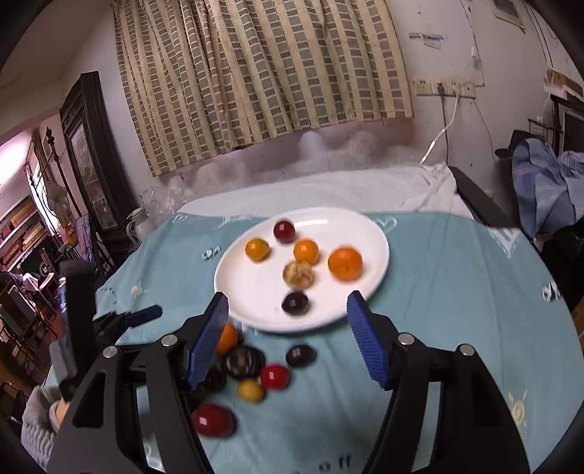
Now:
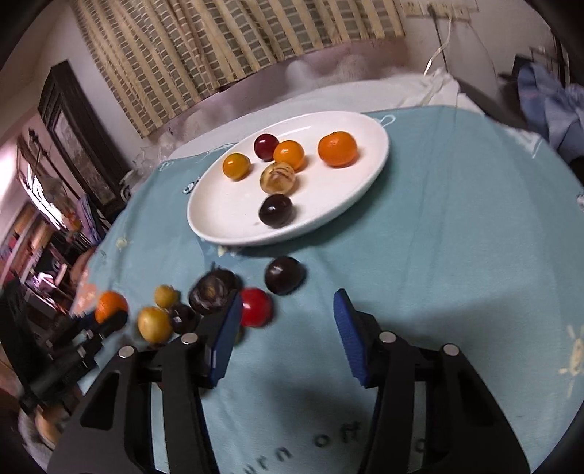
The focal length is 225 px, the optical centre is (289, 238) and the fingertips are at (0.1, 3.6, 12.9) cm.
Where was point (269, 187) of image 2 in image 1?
[292, 283]
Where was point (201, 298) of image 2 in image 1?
[233, 365]
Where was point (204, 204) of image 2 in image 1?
[228, 280]
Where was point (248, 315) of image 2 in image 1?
[270, 382]
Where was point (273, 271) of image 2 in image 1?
[293, 354]
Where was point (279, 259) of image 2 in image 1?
[297, 345]
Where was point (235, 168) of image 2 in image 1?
[257, 252]
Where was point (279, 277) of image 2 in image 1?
[297, 359]
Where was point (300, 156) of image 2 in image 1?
[316, 253]
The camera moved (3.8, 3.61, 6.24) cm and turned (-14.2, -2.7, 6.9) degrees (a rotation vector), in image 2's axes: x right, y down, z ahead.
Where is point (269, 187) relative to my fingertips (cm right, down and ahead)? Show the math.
Match in image 1: (292, 283)
Lens distortion: small
Without the rotation = (292, 283) rotated by (14.2, 2.7, -6.9) degrees = (304, 225)
Parallax in y = 225 - 187 = 38 px
Pixels from centre = 225 - 238 = -13 px
Depth = (focal length · move down - pixels from centre · move ahead) / parallax = (225 · 3.61 - (-13) · 6.24) / 38 = (812.25 - (-81.12)) / 38 = 893.37 / 38 = 23.5 cm
Right of the camera ≈ -2.1 cm
Down from the camera ≈ -5.5 cm
Offset = (right, down, depth) - fingertips = (-2.1, -5.5, 23.5) - (0.1, 3.6, 12.9) = (-2.2, -9.1, 10.6) cm
Between the fingers? no
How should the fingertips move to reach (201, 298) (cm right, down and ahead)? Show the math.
Match in image 1: (233, 365)
Lens distortion: large, but it has little effect on this depth
Without the rotation = (233, 365) rotated by (14.2, 2.7, -6.9) degrees = (260, 303)
Parallax in x = 260 - 201 = 59 px
Pixels from centre = 260 - 289 = -29 px
Depth = (focal length · move right - pixels from centre · move ahead) / parallax = (225 · 3.8 - (-29) · 6.24) / 59 = (855 - (-180.96)) / 59 = 1035.96 / 59 = 17.6 cm
Right of the camera ≈ -7.5 cm
Down from the camera ≈ 5.1 cm
Offset = (right, down, depth) - fingertips = (-7.5, 5.1, 17.6) - (0.1, 3.6, 12.9) = (-7.6, 1.5, 4.7) cm
Between the fingers? no
